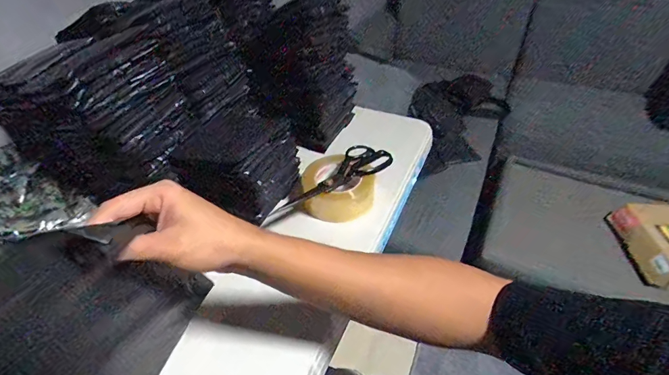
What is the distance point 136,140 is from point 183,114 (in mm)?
80

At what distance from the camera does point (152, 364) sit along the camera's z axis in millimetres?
419

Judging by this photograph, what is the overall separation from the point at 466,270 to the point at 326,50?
1.582ft

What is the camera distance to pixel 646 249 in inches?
42.20

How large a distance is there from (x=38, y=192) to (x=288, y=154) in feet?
1.29

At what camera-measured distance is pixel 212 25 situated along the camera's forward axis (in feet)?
2.11

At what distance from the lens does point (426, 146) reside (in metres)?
0.79

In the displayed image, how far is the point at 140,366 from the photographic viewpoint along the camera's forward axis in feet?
1.36

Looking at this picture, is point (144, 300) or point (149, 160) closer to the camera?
point (144, 300)

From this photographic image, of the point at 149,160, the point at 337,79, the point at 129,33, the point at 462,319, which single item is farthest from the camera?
the point at 337,79

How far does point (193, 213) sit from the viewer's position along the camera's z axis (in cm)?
32.4

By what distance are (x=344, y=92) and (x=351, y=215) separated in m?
0.28

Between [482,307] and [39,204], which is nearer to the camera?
[482,307]

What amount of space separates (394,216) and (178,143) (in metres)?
0.36

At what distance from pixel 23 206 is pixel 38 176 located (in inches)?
2.24

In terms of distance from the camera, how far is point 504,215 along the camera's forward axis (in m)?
0.79

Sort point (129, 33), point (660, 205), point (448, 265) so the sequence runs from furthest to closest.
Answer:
point (660, 205) > point (129, 33) > point (448, 265)

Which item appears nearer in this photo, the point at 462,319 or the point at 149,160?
the point at 462,319

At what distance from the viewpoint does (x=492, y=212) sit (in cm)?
80.5

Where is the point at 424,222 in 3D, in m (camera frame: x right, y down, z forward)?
(0.236, 0.093, 0.994)

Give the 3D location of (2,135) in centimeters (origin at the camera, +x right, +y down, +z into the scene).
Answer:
(-53.7, -8.4, 61.4)

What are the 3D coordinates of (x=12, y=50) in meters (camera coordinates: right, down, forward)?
(-0.510, -0.218, 0.601)

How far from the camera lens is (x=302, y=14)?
0.68 m
